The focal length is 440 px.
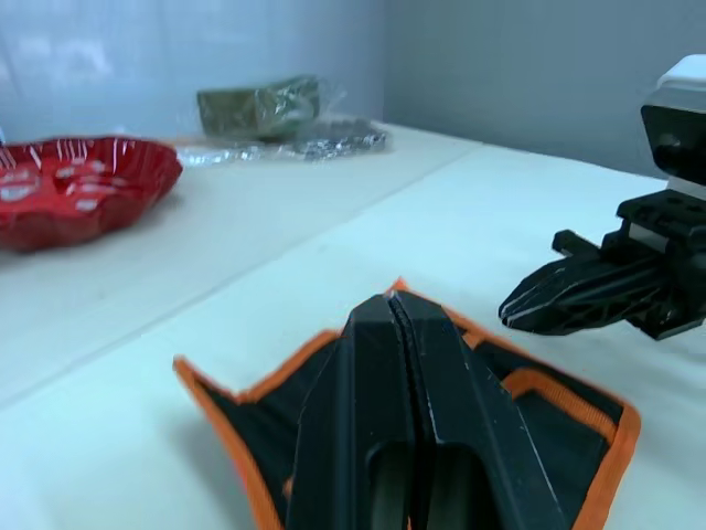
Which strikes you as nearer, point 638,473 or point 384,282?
point 638,473

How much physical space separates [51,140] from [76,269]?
0.21 m

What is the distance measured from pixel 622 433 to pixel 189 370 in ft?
0.69

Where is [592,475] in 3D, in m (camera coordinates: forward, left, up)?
(0.185, -0.103, -0.092)

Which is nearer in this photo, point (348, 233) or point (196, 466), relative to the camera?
point (196, 466)

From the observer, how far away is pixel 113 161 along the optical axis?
0.49m

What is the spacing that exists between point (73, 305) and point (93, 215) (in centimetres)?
8.0

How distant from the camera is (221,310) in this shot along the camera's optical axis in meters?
0.29

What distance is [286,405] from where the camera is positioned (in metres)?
0.21

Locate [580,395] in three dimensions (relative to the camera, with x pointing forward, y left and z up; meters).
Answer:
(0.221, -0.117, -0.068)

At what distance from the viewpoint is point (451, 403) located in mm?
61

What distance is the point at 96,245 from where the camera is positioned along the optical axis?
385 mm

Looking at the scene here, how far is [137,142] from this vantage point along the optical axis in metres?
0.50

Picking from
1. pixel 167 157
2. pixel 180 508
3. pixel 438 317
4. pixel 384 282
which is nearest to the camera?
pixel 438 317

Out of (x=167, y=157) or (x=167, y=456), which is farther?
(x=167, y=157)

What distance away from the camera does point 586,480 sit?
0.599 ft

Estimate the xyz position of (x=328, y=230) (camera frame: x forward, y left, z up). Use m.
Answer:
(0.407, 0.023, 0.030)

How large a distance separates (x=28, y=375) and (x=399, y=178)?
42.4cm

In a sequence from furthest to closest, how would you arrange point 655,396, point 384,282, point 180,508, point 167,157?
point 167,157 > point 384,282 > point 655,396 > point 180,508

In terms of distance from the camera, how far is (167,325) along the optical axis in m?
0.28

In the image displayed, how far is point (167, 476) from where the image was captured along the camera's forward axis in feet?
0.61

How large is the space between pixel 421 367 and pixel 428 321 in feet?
0.04

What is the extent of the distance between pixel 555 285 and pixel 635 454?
3.61 inches
